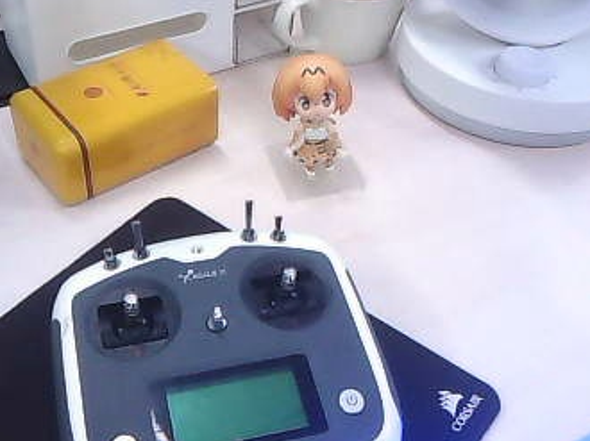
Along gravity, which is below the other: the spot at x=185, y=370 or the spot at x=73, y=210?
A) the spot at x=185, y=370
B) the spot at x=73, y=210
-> B)
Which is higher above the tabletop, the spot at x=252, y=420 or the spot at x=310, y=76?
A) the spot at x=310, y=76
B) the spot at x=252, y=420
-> A)
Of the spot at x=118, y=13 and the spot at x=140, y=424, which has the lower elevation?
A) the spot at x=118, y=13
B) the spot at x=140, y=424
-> B)
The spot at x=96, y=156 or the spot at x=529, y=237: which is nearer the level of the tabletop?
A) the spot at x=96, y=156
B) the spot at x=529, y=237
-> B)
